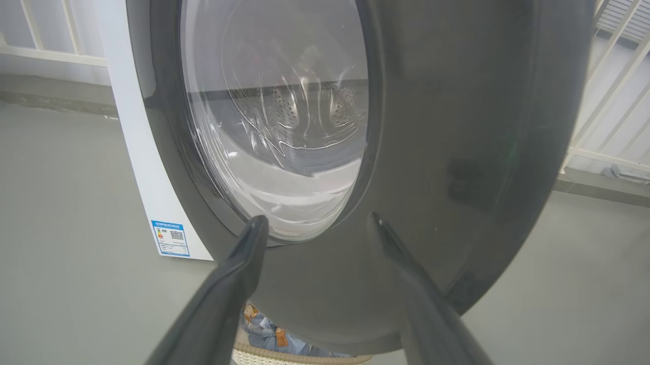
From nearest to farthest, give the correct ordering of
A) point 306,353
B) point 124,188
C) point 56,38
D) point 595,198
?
point 306,353 → point 124,188 → point 56,38 → point 595,198

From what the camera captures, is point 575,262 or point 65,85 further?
point 65,85

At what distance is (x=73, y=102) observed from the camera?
1.060m

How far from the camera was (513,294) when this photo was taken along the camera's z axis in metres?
0.671

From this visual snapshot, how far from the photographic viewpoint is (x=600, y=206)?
1.198m

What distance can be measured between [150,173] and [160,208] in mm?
82

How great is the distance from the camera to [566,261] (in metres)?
0.815

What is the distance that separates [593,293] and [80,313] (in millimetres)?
1300

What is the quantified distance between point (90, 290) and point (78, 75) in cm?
121.8

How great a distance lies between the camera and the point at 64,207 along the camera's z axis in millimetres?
649

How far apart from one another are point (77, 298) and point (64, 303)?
22 mm

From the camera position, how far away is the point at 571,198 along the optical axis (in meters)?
1.204

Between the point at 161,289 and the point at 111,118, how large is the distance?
987 millimetres

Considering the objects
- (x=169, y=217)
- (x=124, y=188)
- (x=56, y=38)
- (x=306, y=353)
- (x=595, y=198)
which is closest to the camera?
(x=306, y=353)

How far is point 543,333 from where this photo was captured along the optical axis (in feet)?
1.913

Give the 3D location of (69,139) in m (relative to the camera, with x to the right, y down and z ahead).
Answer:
(-0.978, -0.148, 0.919)

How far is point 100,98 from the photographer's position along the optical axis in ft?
3.628

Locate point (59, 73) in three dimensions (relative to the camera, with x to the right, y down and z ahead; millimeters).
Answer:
(-1291, -507, 1146)

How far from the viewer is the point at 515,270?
2.436 feet

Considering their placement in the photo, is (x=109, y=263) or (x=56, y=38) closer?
(x=109, y=263)

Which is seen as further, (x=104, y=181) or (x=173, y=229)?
(x=104, y=181)

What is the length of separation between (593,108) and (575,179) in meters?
0.342

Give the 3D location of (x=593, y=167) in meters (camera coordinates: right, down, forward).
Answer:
(1.413, -0.055, 1.257)
